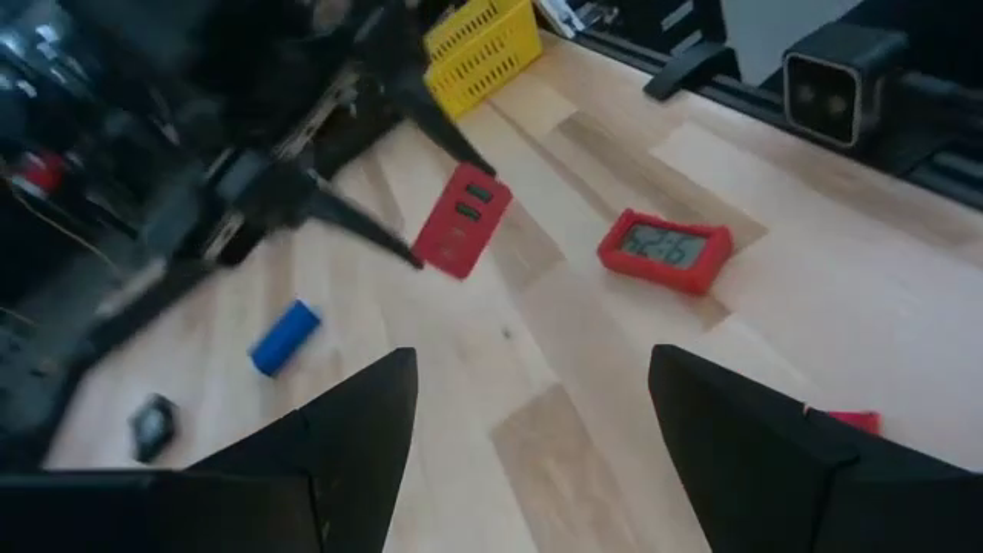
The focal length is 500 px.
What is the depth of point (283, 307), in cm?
47.7
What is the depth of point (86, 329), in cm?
71.9
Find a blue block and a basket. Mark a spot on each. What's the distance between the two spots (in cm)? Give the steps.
Blue block: at (287, 335), depth: about 40.8 cm
Basket: at (483, 45), depth: about 48.9 cm
Gap in the image plane: about 32.0 cm
Depth gap = 48.9 - 40.8 = 8.1 cm
Distance = sqrt(gap in the image plane^2 + depth gap^2) = sqrt(32.0^2 + 8.1^2) = 33.0 cm
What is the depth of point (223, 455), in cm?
6.1
